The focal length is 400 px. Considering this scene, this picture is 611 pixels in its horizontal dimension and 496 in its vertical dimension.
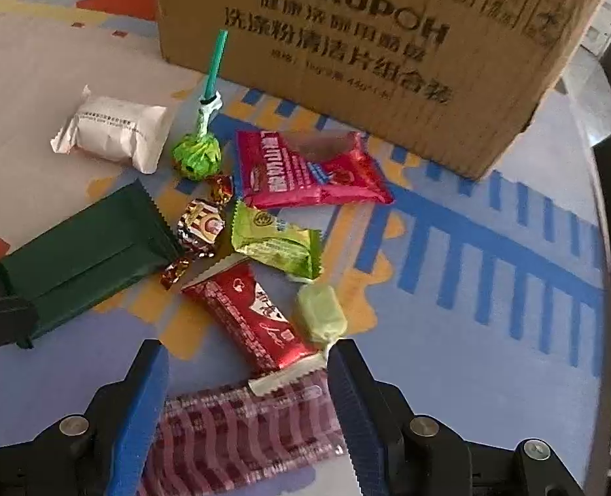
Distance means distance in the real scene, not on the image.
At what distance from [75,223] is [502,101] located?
223 millimetres

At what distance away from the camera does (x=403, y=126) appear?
226 millimetres

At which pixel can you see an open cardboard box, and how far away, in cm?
(360, 7), 17.1 cm

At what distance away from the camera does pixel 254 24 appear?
200 mm

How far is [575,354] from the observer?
0.194 meters

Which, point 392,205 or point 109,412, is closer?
point 109,412

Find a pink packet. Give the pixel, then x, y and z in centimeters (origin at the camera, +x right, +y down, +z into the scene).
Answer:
(308, 174), at (0.2, -3.6, 19.8)

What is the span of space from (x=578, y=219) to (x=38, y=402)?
0.346 metres

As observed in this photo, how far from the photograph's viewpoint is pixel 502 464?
7.2 cm

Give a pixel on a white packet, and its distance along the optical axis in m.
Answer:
(115, 131), 0.183 m

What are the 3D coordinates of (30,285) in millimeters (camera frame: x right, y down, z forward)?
(-122, 18, 150)

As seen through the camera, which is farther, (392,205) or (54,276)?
(392,205)

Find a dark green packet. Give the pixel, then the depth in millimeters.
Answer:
[86,265], 161 millimeters

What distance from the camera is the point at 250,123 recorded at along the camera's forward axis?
0.232m

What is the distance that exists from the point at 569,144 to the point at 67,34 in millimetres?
442

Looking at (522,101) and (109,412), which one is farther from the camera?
(522,101)

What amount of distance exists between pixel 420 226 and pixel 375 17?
112 millimetres

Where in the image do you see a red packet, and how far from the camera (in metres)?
(249, 314), 0.155 metres

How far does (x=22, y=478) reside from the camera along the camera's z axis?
5.6 cm

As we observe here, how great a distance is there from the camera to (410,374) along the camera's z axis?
0.174 meters

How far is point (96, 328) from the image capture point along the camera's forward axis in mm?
157

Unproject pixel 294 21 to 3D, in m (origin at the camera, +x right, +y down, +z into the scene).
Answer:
(-0.003, -0.120, 0.191)

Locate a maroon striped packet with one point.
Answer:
(236, 435)
